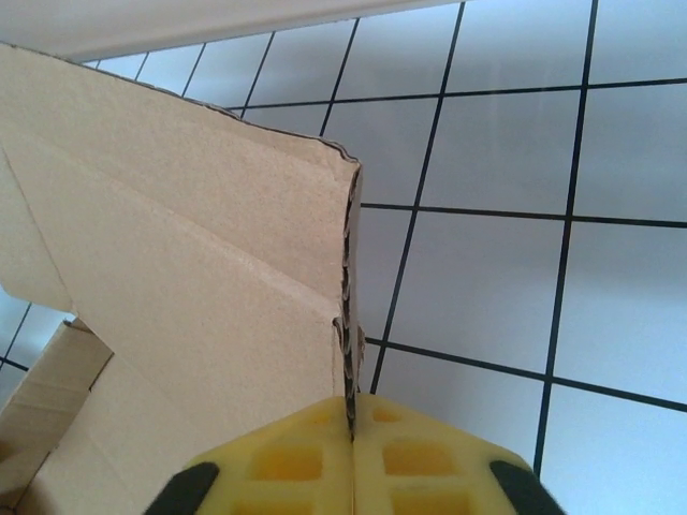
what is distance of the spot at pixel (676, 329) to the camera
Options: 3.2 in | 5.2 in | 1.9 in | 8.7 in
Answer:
8.7 in
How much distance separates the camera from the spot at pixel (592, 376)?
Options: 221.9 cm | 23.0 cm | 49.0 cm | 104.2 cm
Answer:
23.0 cm
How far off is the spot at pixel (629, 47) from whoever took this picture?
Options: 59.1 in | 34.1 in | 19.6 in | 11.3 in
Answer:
11.3 in
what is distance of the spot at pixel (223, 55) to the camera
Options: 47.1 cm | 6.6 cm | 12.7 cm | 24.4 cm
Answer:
47.1 cm
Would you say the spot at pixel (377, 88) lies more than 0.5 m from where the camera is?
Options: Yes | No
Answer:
No
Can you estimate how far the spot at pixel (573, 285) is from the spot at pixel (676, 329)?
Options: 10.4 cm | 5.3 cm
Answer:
5.3 cm
